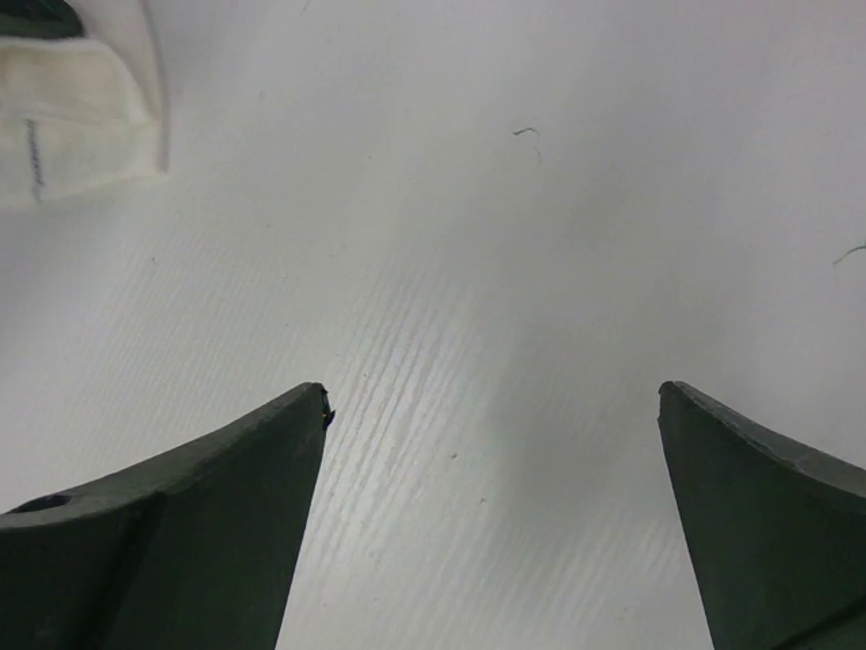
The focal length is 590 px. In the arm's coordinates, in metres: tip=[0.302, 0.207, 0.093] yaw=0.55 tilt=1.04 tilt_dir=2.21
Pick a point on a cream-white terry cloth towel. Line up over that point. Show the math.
Cream-white terry cloth towel: pixel (62, 138)
Spot straight below the gripper: (524, 400)
Offset right in the image ~ -0.223 m
Offset up in the image ~ 0.125 m
Image right, in the arm's axes = (cos(yaw), sin(yaw)) = (cos(0.55), sin(0.55)) = (0.853, 0.523)
Image up, in the arm's axes = (-sin(yaw), cos(yaw)) = (-0.523, 0.853)
Move = offset right * image right + offset up * image up = -0.223 * (0.853, 0.523) + 0.125 * (-0.523, 0.853) = (-0.256, -0.010) m
Target = tip + move = (0.302, 0.207) + (-0.256, -0.010) = (0.046, 0.197) m
Length of the move = sqrt((-0.256)**2 + (-0.010)**2) = 0.256 m
Lined up already (within 0.02 m)? 0.256 >= 0.02, so no
